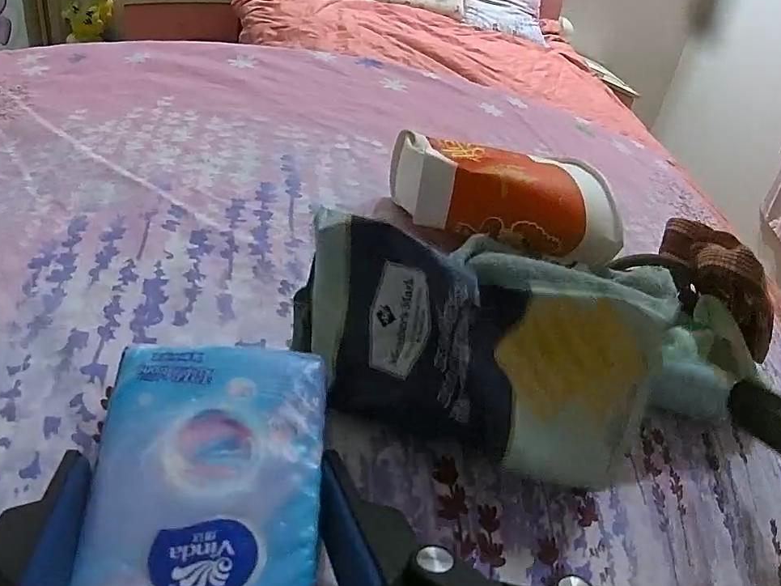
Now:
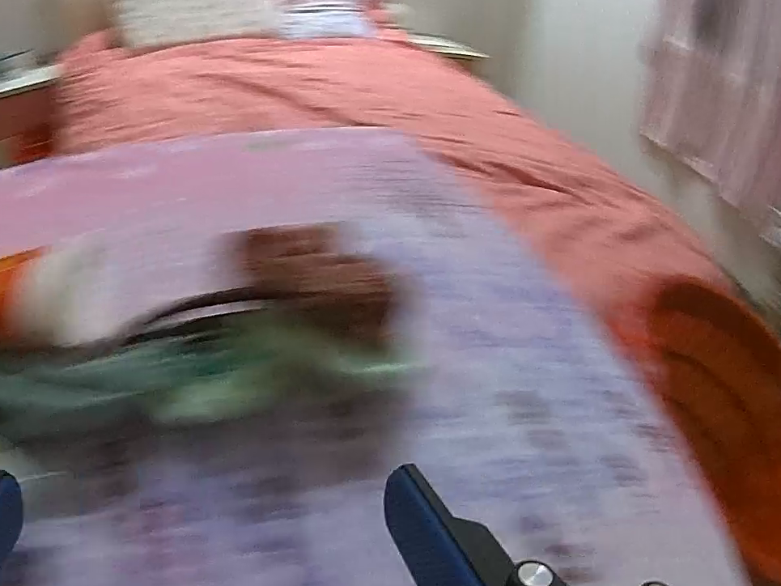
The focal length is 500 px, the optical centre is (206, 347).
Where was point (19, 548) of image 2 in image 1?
hidden
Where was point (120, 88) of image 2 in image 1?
[310, 23]
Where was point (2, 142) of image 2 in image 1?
hidden
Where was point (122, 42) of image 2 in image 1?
out of view
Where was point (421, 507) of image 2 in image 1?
on the gripper
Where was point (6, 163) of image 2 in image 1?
hidden
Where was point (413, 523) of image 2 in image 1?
on the gripper
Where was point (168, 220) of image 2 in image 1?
hidden
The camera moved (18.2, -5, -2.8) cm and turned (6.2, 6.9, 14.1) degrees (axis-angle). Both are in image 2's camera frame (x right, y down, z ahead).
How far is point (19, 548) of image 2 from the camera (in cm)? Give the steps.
In image 1: hidden, so can't triangulate
Depth ≈ 16.3 cm
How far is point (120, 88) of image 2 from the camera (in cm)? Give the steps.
In image 1: (310, 23)
Lens distortion: too large to triangulate
Depth ≈ 129.6 cm
